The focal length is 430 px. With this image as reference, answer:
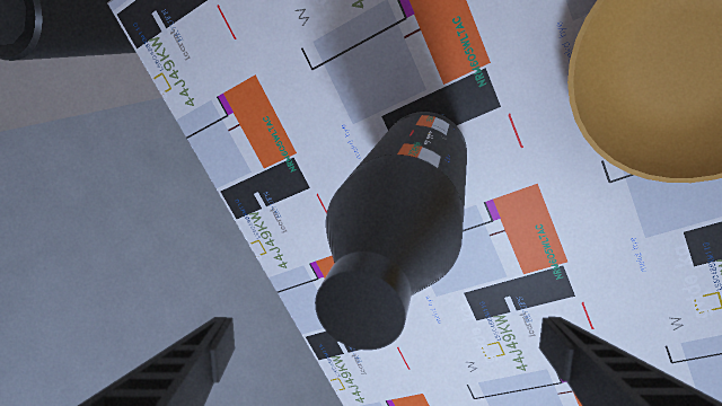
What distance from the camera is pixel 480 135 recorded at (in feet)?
0.994

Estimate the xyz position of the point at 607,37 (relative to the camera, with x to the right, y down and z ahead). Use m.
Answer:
(0.146, -0.098, 0.255)

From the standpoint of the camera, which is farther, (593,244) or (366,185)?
(593,244)

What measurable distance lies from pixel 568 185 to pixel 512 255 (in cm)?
6.6

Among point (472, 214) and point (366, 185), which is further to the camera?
point (472, 214)

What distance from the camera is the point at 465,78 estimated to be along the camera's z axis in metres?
0.292

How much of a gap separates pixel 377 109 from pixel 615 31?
0.154 meters

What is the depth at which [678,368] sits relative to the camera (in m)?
0.330

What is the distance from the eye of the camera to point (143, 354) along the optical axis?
62.4cm

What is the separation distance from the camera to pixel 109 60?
1269mm

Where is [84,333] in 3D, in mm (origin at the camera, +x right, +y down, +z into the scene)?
(-359, 169, 561)

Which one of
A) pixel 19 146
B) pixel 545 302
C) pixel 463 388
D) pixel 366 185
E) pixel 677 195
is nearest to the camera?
pixel 366 185

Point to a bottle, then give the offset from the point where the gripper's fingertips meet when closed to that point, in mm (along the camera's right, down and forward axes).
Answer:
(393, 230), offset (4, -28, 30)

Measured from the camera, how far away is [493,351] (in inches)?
14.33

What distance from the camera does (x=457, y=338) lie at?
0.368 metres

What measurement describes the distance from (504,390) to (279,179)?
0.266 m

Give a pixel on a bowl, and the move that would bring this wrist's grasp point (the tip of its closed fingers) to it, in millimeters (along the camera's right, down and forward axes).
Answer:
[651, 87], offset (170, -109, 136)

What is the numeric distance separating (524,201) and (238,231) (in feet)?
2.318

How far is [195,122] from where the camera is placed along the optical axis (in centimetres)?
35.3
